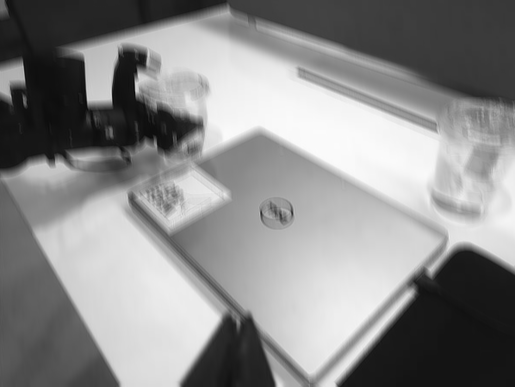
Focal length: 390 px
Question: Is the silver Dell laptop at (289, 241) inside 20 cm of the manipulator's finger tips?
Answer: no

